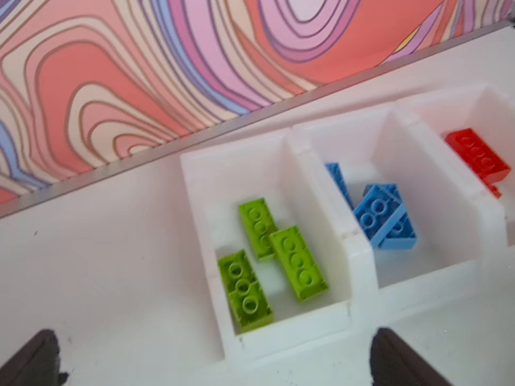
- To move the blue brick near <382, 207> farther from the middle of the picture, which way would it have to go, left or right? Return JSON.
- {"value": "right"}
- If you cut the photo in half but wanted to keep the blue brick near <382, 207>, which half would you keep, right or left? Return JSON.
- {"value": "right"}
